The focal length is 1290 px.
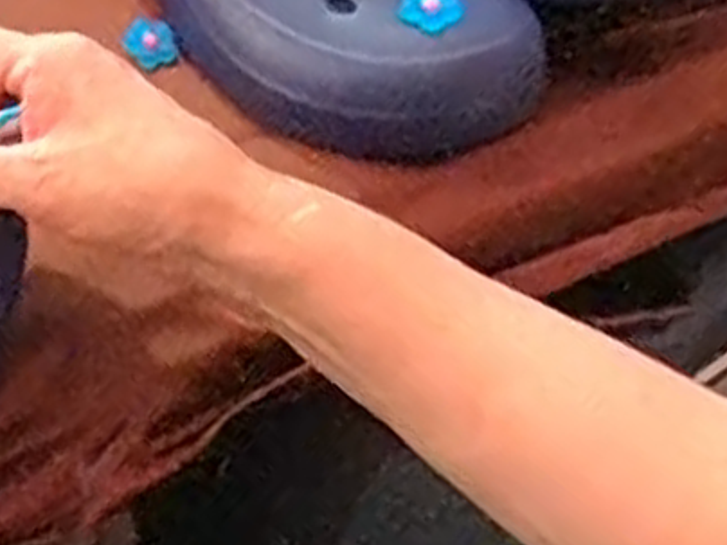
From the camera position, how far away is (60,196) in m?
0.37

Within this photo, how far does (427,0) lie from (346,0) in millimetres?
34

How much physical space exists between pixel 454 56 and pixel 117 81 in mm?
187

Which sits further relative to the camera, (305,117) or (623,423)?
(305,117)

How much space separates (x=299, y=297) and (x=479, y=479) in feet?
0.26

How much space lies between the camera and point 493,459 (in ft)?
1.32

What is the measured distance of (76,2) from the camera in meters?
0.60

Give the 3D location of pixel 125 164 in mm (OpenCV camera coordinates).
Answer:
(-70, -32, 376)

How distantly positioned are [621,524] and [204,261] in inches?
5.58

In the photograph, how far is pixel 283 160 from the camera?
561 mm

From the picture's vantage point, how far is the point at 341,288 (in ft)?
1.27

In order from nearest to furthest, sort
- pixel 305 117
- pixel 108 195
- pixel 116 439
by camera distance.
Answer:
pixel 108 195 → pixel 116 439 → pixel 305 117

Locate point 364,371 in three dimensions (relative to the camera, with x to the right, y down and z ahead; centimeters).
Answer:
(0.0, 3.0, 40.4)

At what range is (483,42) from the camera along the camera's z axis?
1.783ft

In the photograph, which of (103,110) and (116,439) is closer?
(103,110)

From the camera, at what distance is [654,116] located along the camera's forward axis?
653mm

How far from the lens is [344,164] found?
0.56 metres

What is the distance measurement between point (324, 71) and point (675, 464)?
0.765 feet

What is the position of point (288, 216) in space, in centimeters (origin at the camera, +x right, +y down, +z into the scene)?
(-2.2, -1.7, 38.9)

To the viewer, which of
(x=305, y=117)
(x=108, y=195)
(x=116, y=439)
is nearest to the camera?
(x=108, y=195)

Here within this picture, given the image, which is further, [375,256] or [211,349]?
[211,349]

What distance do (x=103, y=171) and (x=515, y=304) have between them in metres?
0.13

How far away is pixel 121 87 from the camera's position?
1.277 feet
